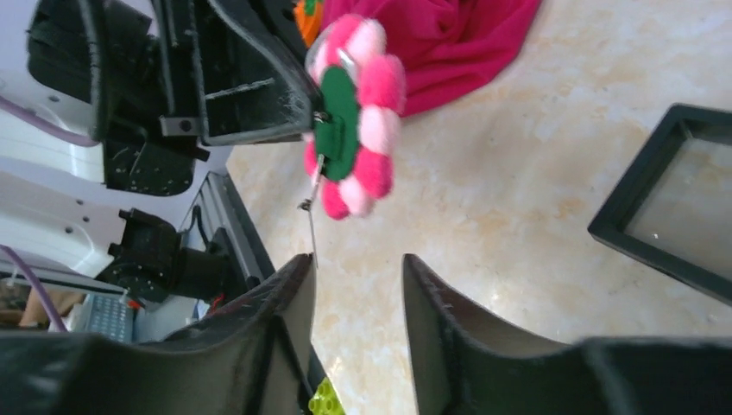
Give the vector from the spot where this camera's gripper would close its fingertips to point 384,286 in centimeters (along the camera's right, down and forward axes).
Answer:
(1.8, 3.9, 14.3)

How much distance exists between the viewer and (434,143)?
301mm

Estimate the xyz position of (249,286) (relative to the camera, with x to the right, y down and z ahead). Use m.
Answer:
(-0.144, 0.094, 0.459)

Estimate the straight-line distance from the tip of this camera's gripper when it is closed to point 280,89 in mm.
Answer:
79

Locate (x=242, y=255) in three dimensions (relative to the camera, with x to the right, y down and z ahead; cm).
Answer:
(-16.6, 6.1, 50.2)

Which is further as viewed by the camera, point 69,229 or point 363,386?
point 69,229

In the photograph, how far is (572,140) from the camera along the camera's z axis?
21.6cm

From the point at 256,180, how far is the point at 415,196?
0.32m

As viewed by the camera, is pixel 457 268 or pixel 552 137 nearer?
pixel 552 137

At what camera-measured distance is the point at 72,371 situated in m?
0.03

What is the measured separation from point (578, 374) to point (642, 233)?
0.599ft

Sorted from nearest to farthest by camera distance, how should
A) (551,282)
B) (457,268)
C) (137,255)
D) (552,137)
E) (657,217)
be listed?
(657,217) → (551,282) → (552,137) → (457,268) → (137,255)

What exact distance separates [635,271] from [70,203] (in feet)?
1.56

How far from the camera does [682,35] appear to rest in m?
0.19

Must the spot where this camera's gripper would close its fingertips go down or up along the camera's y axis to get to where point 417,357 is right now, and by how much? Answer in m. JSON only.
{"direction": "down", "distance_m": 0.020}

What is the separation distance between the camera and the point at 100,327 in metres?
0.70

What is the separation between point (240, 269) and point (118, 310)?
0.46m

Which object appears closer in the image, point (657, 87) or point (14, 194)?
point (657, 87)

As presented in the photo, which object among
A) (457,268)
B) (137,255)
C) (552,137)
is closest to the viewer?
(552,137)

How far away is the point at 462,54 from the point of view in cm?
27.0

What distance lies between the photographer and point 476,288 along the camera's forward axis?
233mm

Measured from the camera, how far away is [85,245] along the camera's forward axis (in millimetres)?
374

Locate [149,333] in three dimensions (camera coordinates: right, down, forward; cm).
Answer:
(-40.0, 22.7, 68.3)

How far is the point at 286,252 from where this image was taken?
421mm

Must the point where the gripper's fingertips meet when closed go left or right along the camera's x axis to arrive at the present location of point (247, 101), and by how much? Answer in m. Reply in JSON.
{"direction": "left", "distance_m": 0.055}

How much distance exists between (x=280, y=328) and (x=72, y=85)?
25.3cm

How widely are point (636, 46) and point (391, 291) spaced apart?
0.22 metres
